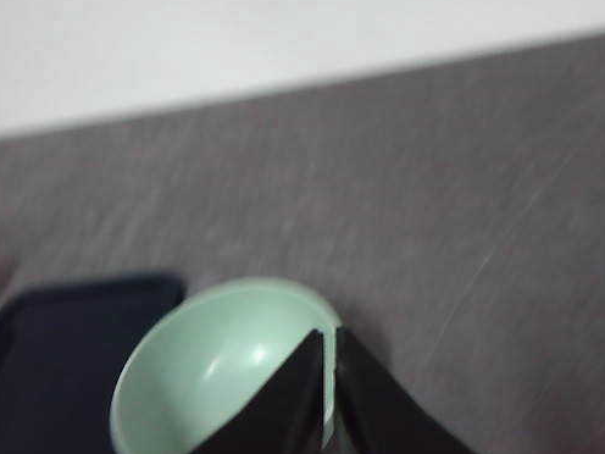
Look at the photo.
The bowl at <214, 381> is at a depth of 385 mm.
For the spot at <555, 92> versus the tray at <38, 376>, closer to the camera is the tray at <38, 376>.
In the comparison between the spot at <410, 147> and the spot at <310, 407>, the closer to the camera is the spot at <310, 407>.
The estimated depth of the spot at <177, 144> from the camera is 659 mm.
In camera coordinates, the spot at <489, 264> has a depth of 406 mm.
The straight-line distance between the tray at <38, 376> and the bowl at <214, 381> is 140 mm.
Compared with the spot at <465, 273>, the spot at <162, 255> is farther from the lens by 100 mm.
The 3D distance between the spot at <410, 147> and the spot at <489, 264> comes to 177 mm.
